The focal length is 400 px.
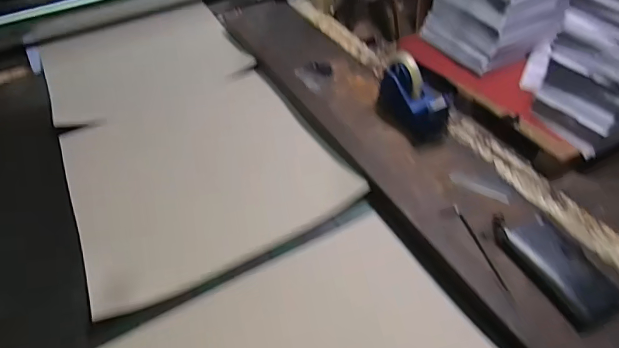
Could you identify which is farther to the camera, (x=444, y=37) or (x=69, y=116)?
(x=444, y=37)

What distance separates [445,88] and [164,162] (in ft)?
5.591

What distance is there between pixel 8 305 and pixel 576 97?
73.11 inches

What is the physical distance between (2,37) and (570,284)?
129.3 centimetres

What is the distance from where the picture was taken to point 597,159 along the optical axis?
1.667 m

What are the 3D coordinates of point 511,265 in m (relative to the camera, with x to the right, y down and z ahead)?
(0.288, 0.131, 0.572)

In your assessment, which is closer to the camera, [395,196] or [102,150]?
[395,196]

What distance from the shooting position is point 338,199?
0.667 m

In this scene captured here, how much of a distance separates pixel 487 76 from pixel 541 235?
66.96 inches

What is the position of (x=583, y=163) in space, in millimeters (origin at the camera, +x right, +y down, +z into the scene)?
(1163, -43, 1696)

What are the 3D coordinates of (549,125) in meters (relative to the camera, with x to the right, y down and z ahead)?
(1.030, -0.207, 1.718)

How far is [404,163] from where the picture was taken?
28.08 inches

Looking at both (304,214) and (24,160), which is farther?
(24,160)

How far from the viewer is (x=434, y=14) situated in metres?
2.188

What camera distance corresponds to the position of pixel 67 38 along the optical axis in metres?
1.106

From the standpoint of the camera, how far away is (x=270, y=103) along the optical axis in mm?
858

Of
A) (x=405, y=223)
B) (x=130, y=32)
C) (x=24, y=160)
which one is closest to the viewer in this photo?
(x=405, y=223)

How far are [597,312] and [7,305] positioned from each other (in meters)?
0.797

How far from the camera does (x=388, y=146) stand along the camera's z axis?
0.749 metres

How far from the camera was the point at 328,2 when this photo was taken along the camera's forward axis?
3.991ft

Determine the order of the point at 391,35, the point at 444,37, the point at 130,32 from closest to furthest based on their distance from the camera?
the point at 130,32
the point at 444,37
the point at 391,35

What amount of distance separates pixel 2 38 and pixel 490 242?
118.6 cm

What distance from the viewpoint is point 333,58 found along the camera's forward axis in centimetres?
96.8
